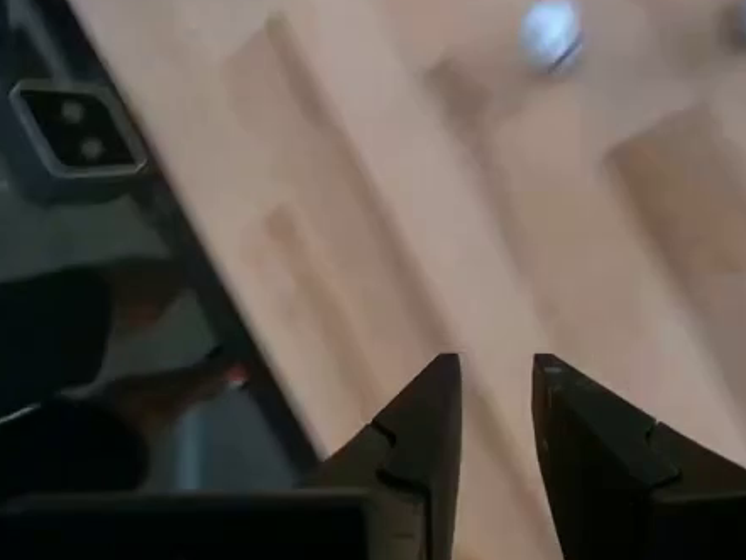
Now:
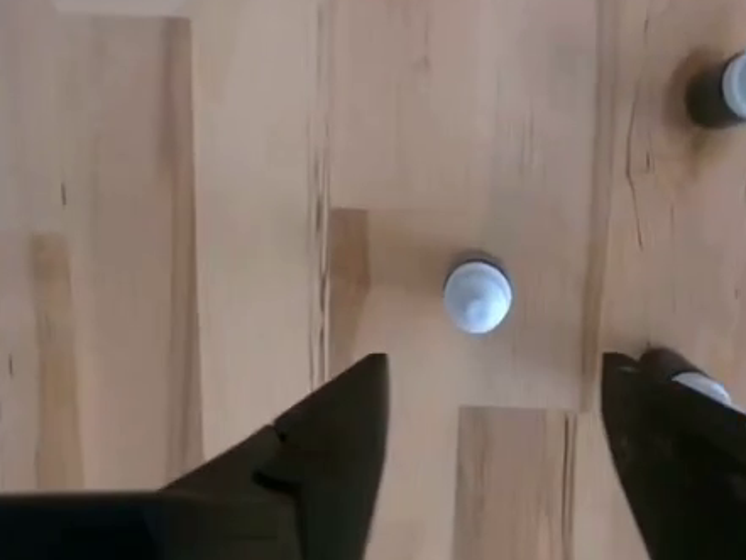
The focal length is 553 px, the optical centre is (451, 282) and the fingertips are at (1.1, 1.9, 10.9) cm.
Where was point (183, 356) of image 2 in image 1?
[391, 240]
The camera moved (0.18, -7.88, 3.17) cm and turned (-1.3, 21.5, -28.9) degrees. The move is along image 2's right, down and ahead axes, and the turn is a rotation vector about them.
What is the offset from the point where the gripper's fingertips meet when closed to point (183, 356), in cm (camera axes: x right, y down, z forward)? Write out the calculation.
In image 1: (391, 240)
Lens distortion: small
Corrected for the turn = (391, 240) rotated by (1.3, -21.5, 28.9) degrees = (207, 140)
Parallax in y = 140 - 356 = -216 px
Pixels from centre = 140 - 282 = -142 px
Depth = (focal length · move down - pixels from centre · move ahead) / parallax = (553 · (-7.88) - (-142) · 3.17) / (-216) = (-4357.64 - (-450.14)) / (-216) = -3907.5 / (-216) = 18.1 cm
Right of the camera = (x - centre x) · depth / focal length = (183 - 451) · 18.1 / 553 = -8.8 cm
Down from the camera = (y - centre y) · depth / focal length = (356 - 282) · 18.1 / 553 = 2.4 cm
Offset = (right, down, depth) - fingertips = (-8.8, 2.4, 18.1) - (1.1, 1.9, 10.9) = (-9.9, 0.5, 7.2) cm
Between the fingers? no
